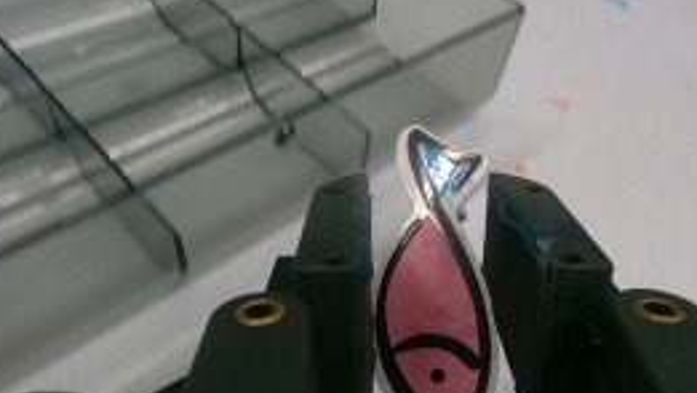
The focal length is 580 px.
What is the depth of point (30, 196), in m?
0.158
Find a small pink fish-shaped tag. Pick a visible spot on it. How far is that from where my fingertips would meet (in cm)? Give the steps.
Where the fingertips would meet: at (423, 237), depth ≈ 10.8 cm
Small pink fish-shaped tag: at (439, 330), depth ≈ 9.3 cm
Forward = object depth - fingertip depth = 9.3 - 10.8 = -1.5 cm
Right of the fingertips ≈ 0.2 cm
Down from the fingertips ≈ 1.5 cm
Total distance = √(forward² + right² + down²) = √((-1.5)² + 0.2² + 1.5²) = 2.1 cm
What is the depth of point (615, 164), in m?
0.207
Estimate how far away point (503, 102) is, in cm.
21.8
